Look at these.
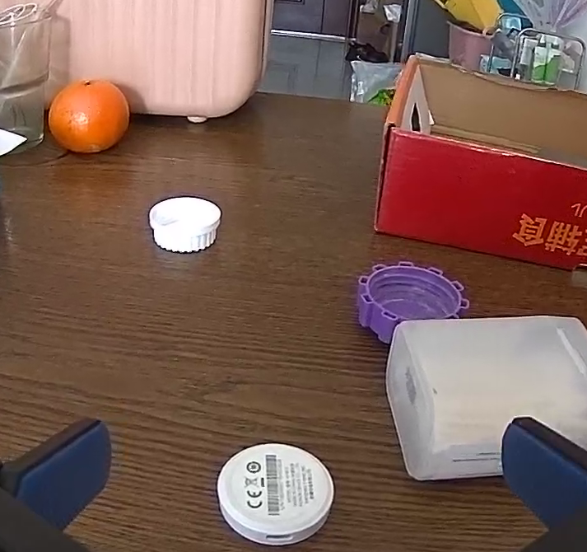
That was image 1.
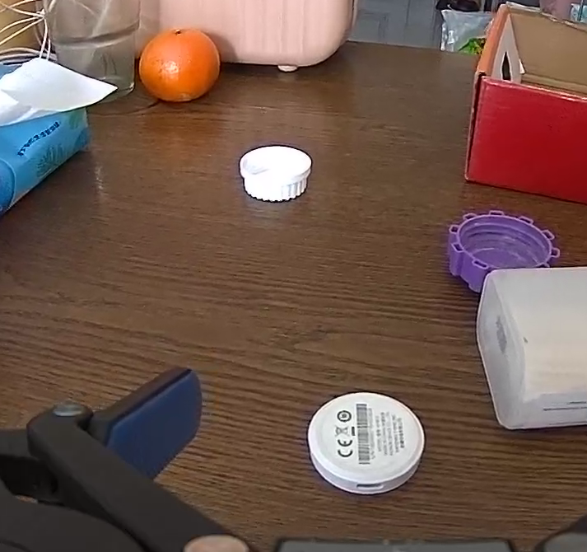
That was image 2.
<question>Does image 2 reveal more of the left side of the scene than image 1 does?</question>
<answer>yes</answer>
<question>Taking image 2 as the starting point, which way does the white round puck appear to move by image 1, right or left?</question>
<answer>left</answer>
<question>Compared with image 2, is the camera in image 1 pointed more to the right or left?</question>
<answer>right</answer>
